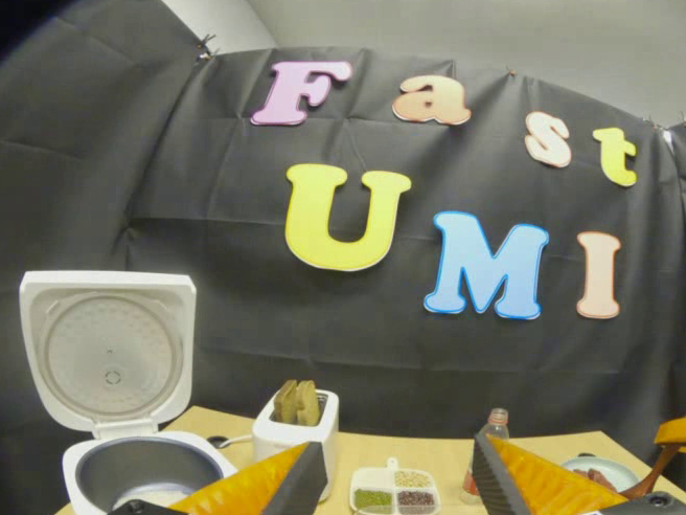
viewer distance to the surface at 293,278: 0.935m.
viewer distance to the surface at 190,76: 1.034m.
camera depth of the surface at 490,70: 0.971m.
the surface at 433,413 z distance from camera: 0.879m.
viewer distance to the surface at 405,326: 0.914m.
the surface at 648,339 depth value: 0.679m.
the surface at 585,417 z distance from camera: 0.731m.
